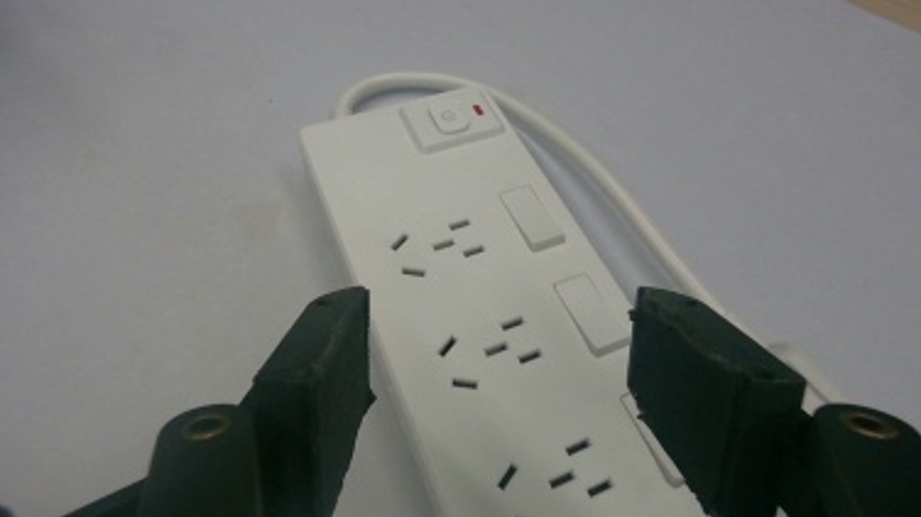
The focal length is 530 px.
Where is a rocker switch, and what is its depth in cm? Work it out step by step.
Location: (589, 312)
Edges: (573, 277), (614, 349)
Apparent size = √((614 - 573)² + (349 - 277)²) = 83 px
Real size ≈ 2.9 cm
Distance from the camera = focal length · real size / apparent size = 530 · 2.9 / 83 = 18.5 cm
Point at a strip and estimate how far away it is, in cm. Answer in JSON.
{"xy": [486, 319], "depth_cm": 17.7}
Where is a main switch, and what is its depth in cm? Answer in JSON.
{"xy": [449, 121], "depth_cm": 22.1}
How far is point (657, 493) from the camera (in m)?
0.152
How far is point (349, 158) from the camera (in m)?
0.212
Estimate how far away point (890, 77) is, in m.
0.295
